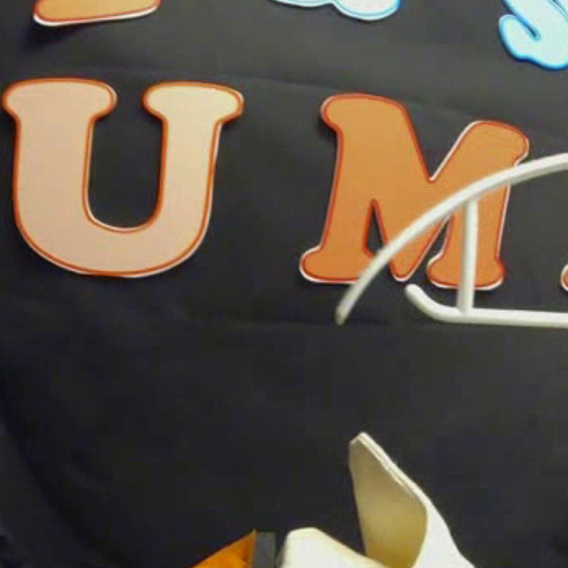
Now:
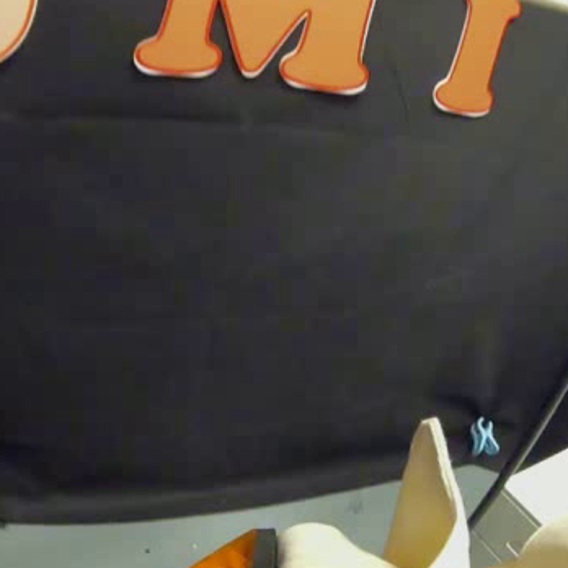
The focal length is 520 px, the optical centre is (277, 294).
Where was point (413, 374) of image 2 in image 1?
[538, 529]
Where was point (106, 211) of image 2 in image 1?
[272, 397]
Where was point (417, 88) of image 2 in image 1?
[546, 274]
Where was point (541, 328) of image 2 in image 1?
out of view
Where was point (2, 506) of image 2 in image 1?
out of view
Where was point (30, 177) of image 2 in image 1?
[203, 365]
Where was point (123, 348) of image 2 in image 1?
[275, 514]
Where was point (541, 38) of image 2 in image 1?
out of view
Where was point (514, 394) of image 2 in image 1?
out of view
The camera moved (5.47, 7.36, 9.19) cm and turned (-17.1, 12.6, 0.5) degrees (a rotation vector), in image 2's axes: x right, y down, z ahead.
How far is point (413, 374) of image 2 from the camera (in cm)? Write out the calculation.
Same point in image 1: (538, 529)
Lens distortion: too large to triangulate
Depth by eye: about 107.4 cm
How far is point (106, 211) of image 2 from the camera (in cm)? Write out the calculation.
Same point in image 1: (272, 397)
Lens distortion: too large to triangulate
Depth by eye: about 67.8 cm
